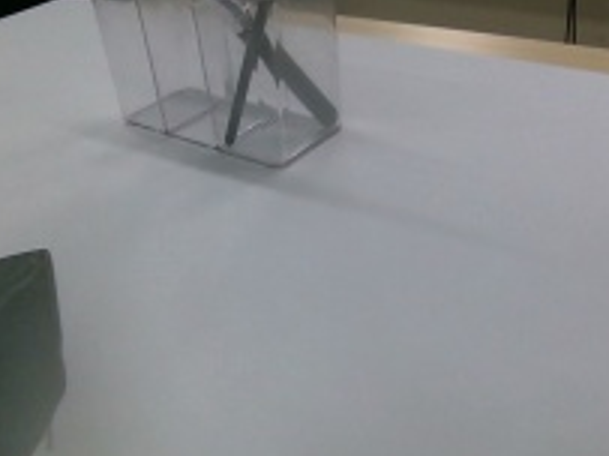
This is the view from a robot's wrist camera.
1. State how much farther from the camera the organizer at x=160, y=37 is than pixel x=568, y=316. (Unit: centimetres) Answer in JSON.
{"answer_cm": 10.8}
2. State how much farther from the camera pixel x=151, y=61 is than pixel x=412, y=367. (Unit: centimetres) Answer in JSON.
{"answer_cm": 13.5}
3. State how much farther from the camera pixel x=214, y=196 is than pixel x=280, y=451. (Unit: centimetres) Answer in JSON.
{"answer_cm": 12.5}
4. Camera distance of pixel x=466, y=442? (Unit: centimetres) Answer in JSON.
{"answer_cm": 18.7}
